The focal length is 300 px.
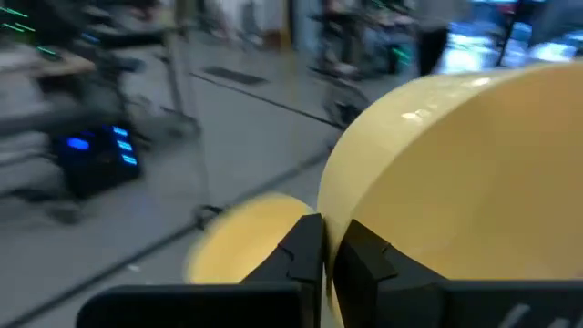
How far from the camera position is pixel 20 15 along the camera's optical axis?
197.6 centimetres

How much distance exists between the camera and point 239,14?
5.00 m

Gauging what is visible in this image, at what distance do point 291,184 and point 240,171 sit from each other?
0.43 m

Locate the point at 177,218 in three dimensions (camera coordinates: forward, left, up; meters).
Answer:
(1.824, 0.723, -0.317)

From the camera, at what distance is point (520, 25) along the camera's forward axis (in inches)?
32.05

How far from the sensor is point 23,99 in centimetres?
322.5

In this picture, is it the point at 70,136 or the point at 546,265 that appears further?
the point at 70,136

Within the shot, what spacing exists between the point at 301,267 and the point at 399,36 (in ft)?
15.88

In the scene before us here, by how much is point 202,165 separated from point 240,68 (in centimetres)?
293.6

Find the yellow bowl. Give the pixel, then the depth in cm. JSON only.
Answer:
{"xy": [241, 240], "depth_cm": 27.5}

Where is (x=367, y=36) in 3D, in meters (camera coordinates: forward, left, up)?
(4.127, -1.037, 1.830)

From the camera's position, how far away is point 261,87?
4023mm

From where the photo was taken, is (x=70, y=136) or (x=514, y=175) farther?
(x=70, y=136)

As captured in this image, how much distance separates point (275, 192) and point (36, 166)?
1964 mm

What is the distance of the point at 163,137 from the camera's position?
2.79m

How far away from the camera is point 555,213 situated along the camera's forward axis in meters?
0.13

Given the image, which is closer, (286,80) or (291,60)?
(286,80)

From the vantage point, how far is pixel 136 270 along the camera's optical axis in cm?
149.2
